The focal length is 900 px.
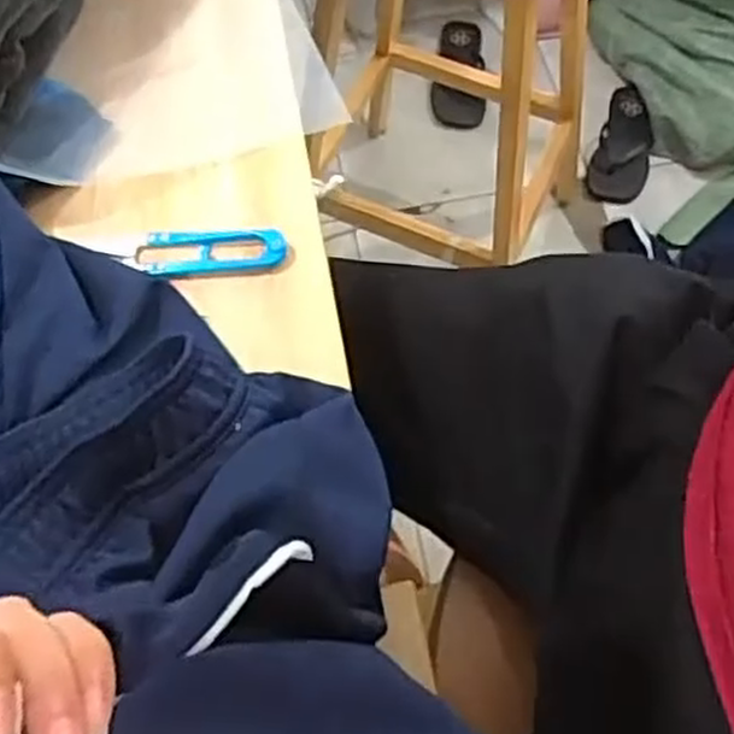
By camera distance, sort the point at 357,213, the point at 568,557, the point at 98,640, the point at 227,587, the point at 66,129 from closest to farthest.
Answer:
the point at 98,640 < the point at 227,587 < the point at 568,557 < the point at 66,129 < the point at 357,213

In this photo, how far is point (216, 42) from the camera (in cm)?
56.2

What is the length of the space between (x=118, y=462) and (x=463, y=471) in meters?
0.229

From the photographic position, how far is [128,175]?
1.712 ft

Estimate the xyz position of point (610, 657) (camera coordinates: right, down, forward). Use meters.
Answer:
(0.102, 0.116, 0.414)

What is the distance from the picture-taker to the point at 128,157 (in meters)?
0.526

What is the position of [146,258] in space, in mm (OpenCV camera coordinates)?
(-125, -64, 507)

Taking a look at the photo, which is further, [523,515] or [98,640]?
[523,515]

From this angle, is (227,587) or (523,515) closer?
(227,587)

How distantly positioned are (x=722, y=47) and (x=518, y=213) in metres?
0.516

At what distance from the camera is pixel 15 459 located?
412 millimetres

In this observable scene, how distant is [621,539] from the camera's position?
433mm

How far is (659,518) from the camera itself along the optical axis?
43.1 cm

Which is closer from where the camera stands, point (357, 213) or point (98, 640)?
point (98, 640)

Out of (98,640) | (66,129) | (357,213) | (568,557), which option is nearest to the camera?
(98,640)

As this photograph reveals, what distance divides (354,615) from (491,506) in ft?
0.661

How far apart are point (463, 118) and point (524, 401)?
1026mm

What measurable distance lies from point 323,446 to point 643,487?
152 millimetres

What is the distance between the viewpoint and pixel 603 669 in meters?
0.412

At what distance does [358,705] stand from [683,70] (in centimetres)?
132.0

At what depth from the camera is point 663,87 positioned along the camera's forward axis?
1.420 meters

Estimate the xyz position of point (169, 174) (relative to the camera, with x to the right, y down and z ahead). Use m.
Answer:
(-0.118, -0.116, 0.523)

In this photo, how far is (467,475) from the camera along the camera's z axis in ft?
1.849
